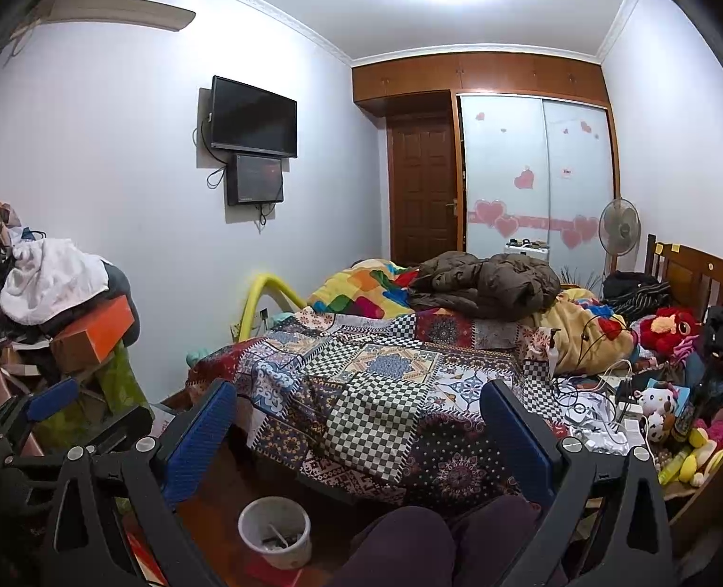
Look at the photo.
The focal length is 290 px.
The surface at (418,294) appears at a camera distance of 1.193 meters.
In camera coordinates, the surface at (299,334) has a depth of 0.983 meters.
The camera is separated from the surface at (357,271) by 1.382 meters.
